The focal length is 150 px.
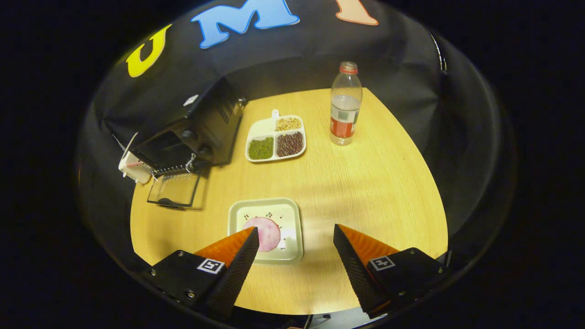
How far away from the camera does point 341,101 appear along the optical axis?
0.230m

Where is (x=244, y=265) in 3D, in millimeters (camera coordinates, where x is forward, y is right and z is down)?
(86, -39, 87)

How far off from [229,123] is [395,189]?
46.0 cm

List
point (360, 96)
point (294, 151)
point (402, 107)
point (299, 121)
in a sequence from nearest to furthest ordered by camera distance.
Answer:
point (360, 96), point (294, 151), point (299, 121), point (402, 107)

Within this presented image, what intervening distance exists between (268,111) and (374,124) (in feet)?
1.150

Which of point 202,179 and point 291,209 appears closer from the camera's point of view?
point 291,209

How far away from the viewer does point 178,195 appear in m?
0.340

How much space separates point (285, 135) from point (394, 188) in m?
0.299

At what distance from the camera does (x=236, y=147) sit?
39.6cm

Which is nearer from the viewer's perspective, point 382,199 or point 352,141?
point 382,199

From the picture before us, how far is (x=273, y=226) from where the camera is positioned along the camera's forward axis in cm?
26.0

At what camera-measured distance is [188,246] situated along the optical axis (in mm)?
253

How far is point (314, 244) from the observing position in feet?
0.759

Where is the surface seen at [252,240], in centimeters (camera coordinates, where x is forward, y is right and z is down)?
(12.0, -3.9, 7.9)

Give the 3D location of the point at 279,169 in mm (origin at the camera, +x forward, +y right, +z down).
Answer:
(331, -31, 5)

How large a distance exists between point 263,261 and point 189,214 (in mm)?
245

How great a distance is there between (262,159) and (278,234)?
0.638 ft

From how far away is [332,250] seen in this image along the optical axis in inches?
8.64

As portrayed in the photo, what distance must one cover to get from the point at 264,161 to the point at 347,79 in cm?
27.2

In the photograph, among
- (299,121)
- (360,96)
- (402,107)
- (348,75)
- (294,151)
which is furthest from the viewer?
(402,107)

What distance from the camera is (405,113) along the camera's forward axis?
512 millimetres

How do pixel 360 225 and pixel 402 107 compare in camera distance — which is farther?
pixel 402 107

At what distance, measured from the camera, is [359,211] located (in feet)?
0.819
